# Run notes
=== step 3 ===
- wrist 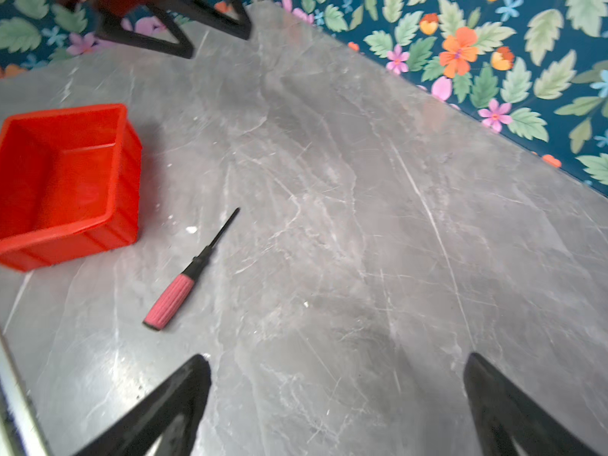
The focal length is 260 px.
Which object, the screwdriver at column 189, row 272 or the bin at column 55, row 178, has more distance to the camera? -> bin
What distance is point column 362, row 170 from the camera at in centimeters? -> 43.3
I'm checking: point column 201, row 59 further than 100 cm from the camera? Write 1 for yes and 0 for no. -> 0
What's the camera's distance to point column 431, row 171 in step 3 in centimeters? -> 43.6
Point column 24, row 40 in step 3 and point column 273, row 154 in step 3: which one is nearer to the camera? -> point column 273, row 154 in step 3
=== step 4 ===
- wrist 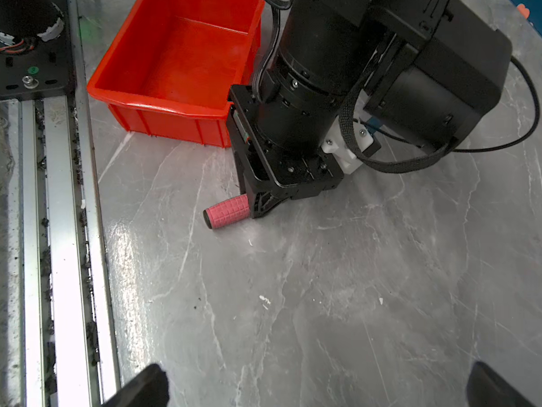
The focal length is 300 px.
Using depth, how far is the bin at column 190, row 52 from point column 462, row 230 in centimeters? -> 40.5
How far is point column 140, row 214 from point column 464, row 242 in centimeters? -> 36.2
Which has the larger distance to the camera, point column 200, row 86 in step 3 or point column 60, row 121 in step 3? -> point column 200, row 86 in step 3
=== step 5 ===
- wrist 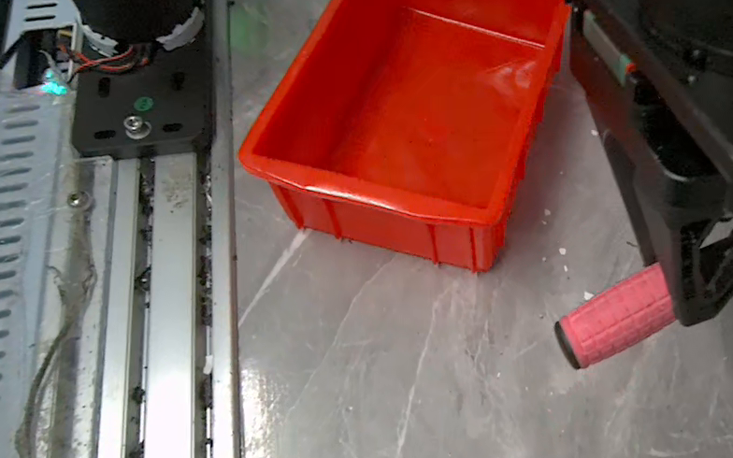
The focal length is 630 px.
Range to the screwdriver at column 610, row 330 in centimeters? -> 19.6
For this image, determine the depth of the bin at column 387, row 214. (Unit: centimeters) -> 34.3
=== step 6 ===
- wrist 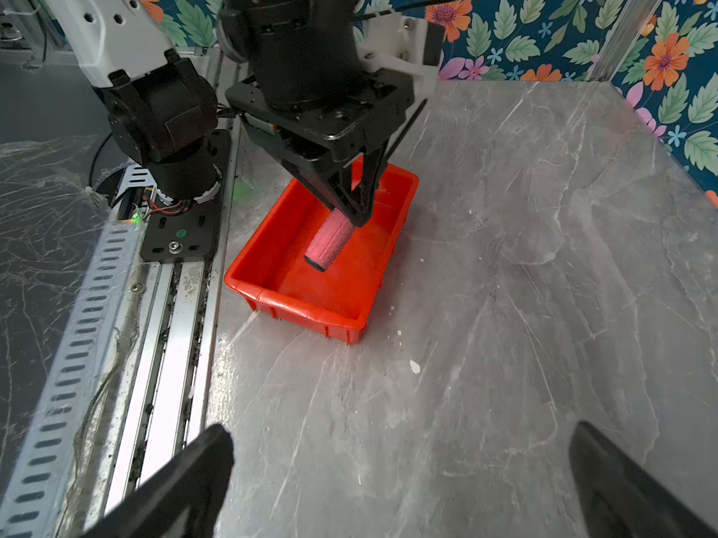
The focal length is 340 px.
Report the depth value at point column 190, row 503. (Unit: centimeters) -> 9.0
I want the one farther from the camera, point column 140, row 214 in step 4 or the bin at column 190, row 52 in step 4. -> bin at column 190, row 52 in step 4
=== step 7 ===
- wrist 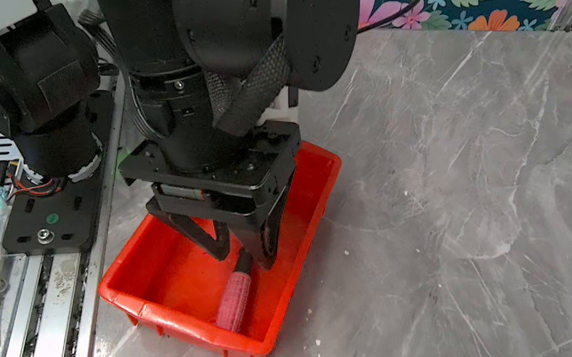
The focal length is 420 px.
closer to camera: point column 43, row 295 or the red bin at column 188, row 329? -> red bin at column 188, row 329
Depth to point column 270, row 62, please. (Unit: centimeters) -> 17.0
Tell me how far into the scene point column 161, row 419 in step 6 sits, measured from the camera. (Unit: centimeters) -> 31.6
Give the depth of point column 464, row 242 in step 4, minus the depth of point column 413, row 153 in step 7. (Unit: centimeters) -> -20.3
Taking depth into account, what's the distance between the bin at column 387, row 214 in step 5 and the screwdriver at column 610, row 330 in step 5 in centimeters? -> 16.6
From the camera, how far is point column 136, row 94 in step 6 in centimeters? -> 30.2
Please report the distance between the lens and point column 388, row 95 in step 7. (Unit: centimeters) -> 61.1
